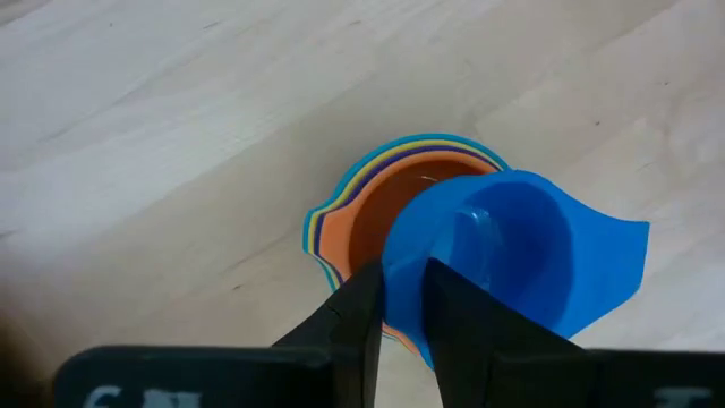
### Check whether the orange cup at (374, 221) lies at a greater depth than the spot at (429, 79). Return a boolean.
false

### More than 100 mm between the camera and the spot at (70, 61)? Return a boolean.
true

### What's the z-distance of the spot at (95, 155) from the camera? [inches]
approx. 6.6 in

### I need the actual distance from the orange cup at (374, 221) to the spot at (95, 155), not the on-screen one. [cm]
approx. 13.6 cm

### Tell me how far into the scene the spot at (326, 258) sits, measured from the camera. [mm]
approx. 130 mm

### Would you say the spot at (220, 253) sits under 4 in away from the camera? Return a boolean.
false

